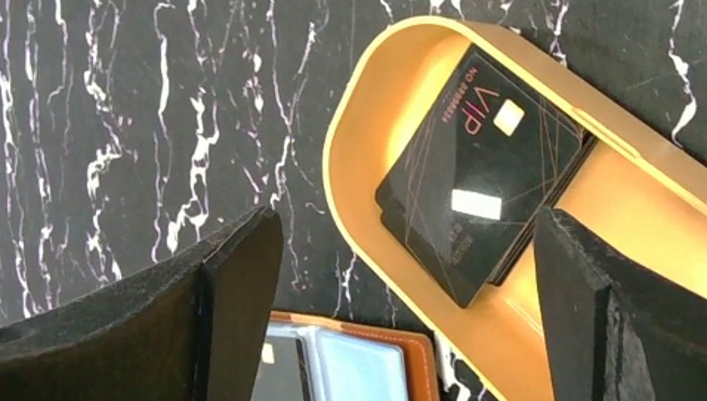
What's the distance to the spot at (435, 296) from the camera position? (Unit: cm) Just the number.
25.4
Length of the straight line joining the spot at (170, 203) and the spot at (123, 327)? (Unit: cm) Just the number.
36.5
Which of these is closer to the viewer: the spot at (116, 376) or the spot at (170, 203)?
spot at (116, 376)
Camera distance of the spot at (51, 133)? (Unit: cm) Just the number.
54.2
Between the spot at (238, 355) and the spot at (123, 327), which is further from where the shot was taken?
spot at (238, 355)
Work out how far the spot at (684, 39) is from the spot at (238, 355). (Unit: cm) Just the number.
17.3
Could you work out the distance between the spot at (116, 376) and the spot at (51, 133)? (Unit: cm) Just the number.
51.7
